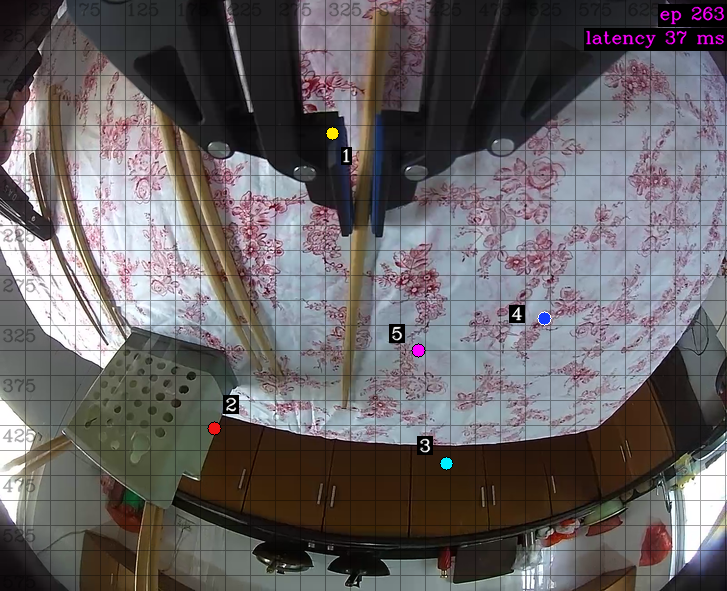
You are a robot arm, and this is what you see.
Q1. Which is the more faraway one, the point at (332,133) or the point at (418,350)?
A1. point at (418,350)

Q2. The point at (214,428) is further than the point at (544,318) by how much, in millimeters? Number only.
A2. 42

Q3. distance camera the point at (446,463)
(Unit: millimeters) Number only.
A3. 1137

